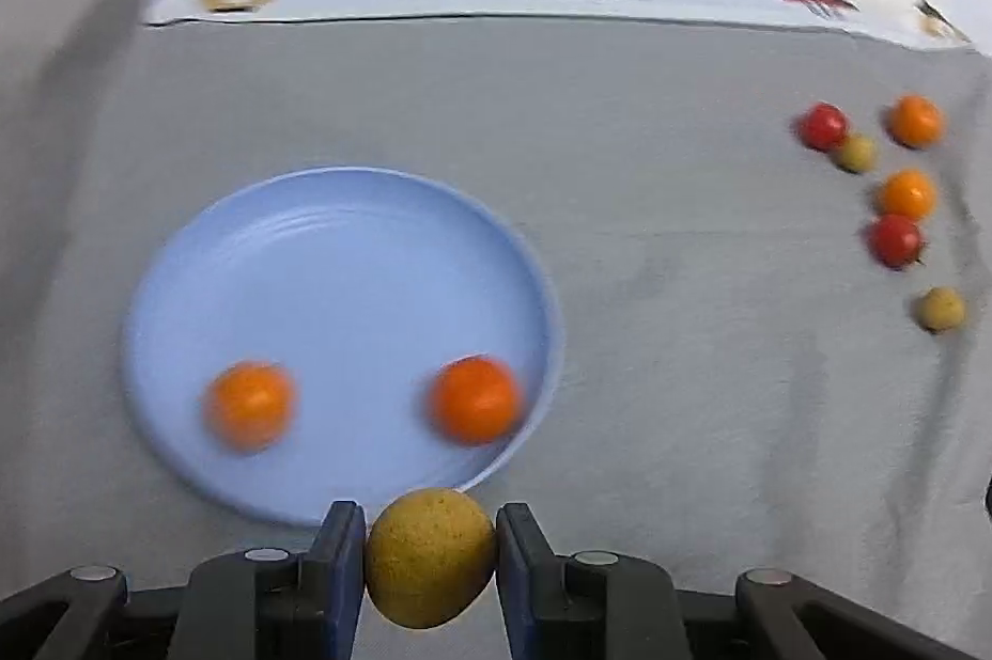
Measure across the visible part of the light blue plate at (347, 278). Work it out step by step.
Physical span ≈ 19.9 cm
Edges: (131, 398), (550, 285)
Span in the image = √((550 - 131)² + (398 - 285)²) = 434 px
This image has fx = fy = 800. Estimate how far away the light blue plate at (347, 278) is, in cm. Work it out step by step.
Distance = focal length × physical span / span in the image = 800 × 19.9 / 434 = 36.7 cm
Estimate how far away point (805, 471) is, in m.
0.345
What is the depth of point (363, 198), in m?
0.413
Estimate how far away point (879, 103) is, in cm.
50.7
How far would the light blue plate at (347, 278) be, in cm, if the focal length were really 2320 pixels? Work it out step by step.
Distance = focal length × physical span / span in the image = 2320 × 19.9 / 434 = 106.4 cm
